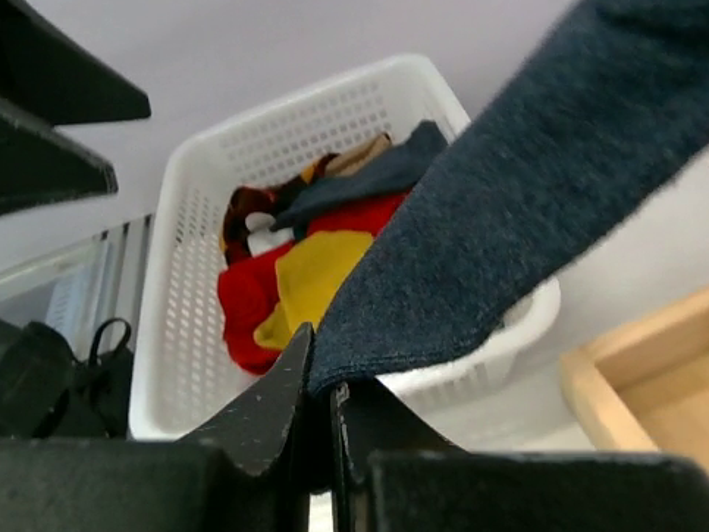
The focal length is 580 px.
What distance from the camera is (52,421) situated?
1.343 feet

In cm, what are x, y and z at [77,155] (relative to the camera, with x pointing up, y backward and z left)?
(3.9, -19.7, 9.7)

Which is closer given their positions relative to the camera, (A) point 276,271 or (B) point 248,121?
(A) point 276,271

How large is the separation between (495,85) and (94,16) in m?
0.431

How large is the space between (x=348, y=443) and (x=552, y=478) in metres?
0.048

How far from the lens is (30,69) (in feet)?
0.875

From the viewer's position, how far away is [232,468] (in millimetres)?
41

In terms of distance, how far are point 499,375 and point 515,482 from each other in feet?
1.148

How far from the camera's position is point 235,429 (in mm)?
83

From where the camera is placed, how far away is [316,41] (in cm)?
59.1

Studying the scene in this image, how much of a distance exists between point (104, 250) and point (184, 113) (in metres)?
0.191

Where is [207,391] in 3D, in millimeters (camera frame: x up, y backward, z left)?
(-90, -412, 106)

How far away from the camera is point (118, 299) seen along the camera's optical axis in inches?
23.70

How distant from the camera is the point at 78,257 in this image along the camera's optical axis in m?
0.677

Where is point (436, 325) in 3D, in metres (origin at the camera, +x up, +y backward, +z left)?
(-0.011, -0.112, -0.016)

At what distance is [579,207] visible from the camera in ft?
0.380

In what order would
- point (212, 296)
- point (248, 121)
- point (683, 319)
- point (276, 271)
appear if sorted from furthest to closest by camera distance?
point (248, 121) > point (212, 296) > point (276, 271) > point (683, 319)

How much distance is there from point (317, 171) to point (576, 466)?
0.539 m

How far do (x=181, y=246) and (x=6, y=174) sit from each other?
0.936ft

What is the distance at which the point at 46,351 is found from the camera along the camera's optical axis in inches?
15.41

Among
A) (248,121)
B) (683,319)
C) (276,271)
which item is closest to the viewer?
(683,319)

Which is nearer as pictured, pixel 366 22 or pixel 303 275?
pixel 303 275

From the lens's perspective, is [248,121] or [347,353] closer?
[347,353]
